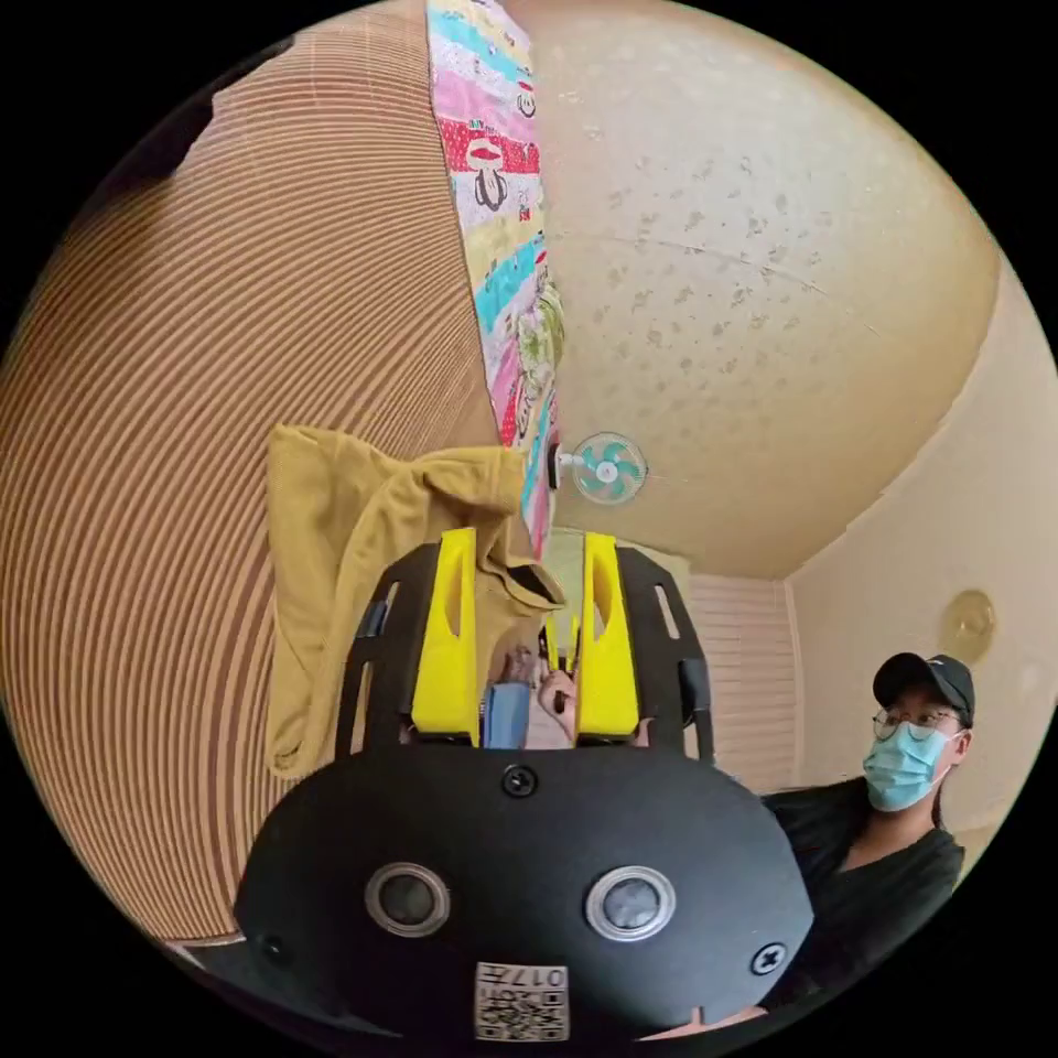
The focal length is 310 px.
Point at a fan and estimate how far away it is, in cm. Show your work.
Position in the image: (607, 468)
Endpoints: (580, 447), (637, 491)
Span in the image = √((637 − 580)² + (491 − 447)²) = 72 px
Actual span ≈ 36.8 cm
Distance = focal length × actual span / span in the image = 310 × 36.8 / 72 = 158.4 cm
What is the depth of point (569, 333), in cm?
115.9
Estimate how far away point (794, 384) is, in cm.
106.8
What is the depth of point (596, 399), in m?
1.450
